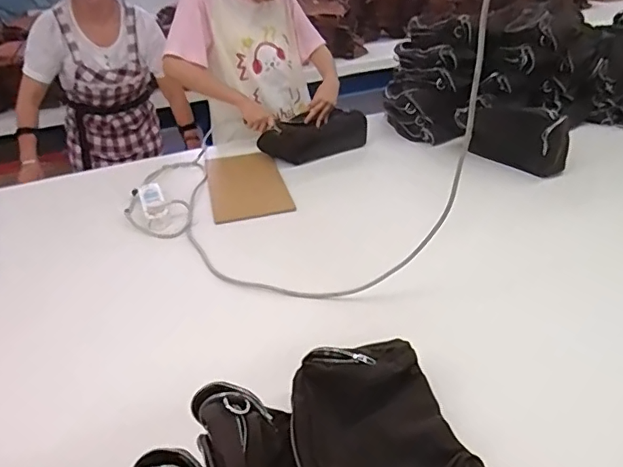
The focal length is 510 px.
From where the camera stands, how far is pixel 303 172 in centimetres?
137.7

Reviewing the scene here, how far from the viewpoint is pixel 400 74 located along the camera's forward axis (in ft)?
5.367

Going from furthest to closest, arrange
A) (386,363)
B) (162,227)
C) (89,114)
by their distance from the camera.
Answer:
(89,114) > (162,227) > (386,363)

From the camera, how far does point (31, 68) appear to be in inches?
68.21

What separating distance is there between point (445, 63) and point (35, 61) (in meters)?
1.350

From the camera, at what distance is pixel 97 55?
1.772 metres

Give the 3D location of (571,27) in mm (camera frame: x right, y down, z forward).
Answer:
(740, -586, 1450)

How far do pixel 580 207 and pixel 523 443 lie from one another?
2.212 ft

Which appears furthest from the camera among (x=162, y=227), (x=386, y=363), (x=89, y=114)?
(x=89, y=114)

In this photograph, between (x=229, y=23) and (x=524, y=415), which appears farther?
(x=229, y=23)

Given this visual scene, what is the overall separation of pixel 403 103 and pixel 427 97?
7.3 cm

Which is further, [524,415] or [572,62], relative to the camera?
[572,62]

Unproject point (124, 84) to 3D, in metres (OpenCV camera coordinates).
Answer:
(-0.676, -0.541, 1.843)

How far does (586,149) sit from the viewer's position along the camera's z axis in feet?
4.688

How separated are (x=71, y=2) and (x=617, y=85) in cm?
176.9

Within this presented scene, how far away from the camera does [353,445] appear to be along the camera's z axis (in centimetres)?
59.2

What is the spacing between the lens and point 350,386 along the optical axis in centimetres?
63.1

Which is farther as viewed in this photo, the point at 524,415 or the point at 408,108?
the point at 408,108

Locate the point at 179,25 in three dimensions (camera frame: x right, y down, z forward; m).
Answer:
(-0.400, -0.632, 1.544)

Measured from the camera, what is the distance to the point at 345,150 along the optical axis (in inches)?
58.27

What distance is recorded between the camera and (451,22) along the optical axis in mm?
1441

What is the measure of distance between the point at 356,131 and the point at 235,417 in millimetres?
1105

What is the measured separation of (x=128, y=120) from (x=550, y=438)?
185.7 cm
